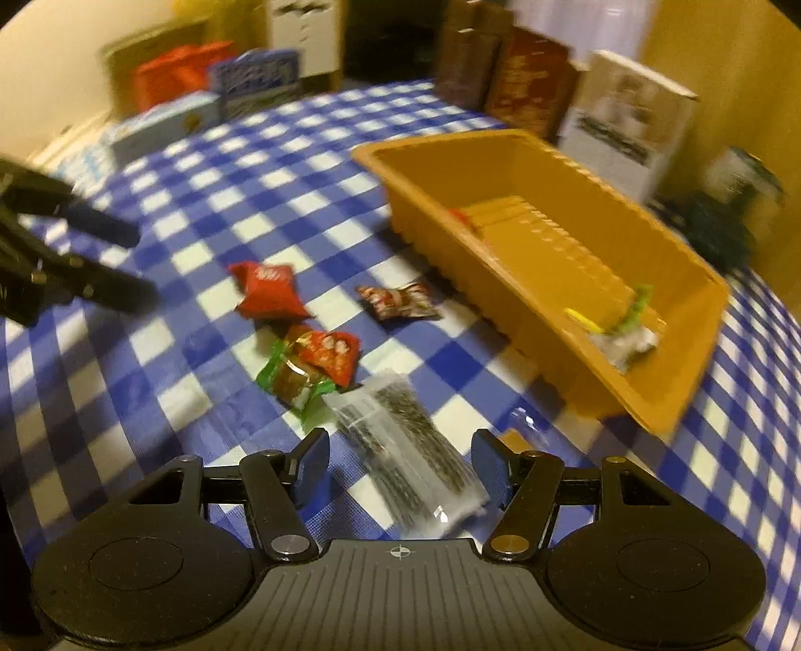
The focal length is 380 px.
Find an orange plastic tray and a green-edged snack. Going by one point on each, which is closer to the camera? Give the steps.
Orange plastic tray: at (551, 240), depth: about 32.5 cm
Green-edged snack: at (293, 380), depth: about 18.7 cm
Depths: 18.7 < 32.5
Closer to the camera: green-edged snack
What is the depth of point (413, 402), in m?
0.186
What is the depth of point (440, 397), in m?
0.211
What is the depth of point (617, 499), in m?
0.065
